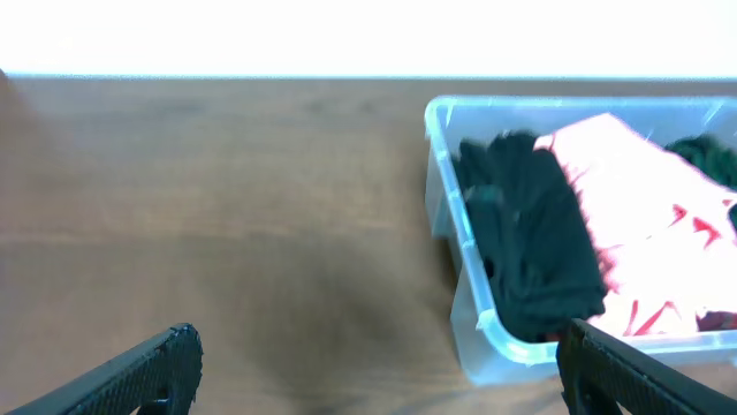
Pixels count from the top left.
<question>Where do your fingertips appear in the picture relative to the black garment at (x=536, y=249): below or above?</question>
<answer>Below.</answer>
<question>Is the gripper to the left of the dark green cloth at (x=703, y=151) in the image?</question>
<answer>Yes.</answer>
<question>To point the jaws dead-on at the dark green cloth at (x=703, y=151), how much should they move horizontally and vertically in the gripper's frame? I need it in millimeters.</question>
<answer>322 mm right, then 36 mm down.</answer>
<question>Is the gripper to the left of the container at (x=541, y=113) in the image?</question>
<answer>Yes.</answer>
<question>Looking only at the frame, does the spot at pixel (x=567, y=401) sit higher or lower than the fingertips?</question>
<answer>Lower.</answer>
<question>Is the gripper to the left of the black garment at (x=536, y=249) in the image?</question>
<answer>Yes.</answer>
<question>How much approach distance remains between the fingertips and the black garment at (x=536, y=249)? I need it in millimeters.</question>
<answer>Approximately 195 mm.</answer>
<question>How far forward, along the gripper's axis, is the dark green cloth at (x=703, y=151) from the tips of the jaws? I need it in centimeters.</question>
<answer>Approximately 27.6 cm.</answer>
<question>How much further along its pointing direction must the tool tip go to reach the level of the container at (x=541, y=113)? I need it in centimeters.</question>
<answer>Approximately 37.1 cm.</answer>
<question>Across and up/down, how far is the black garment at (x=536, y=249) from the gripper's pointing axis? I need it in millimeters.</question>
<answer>139 mm right, then 97 mm down.</answer>
